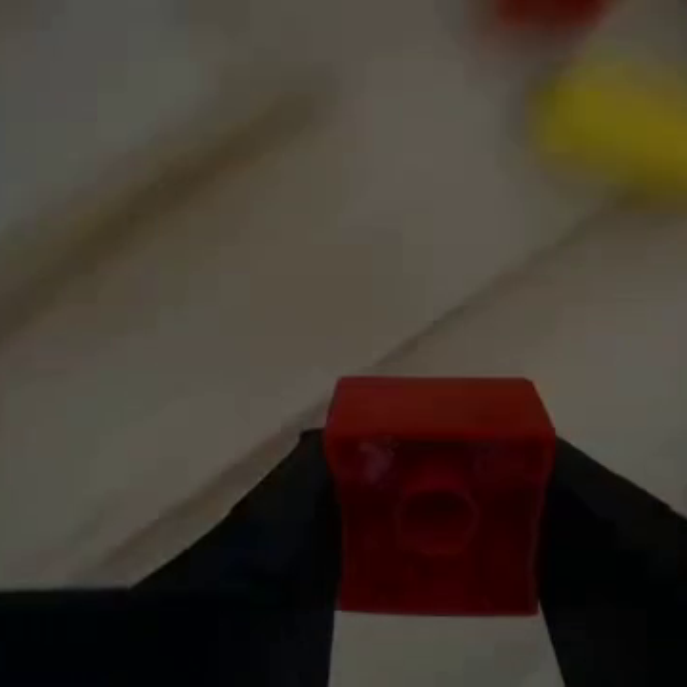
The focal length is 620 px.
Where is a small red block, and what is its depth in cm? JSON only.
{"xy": [441, 476], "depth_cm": 8.5}
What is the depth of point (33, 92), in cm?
16.5
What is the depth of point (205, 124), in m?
0.176
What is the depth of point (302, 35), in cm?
17.8
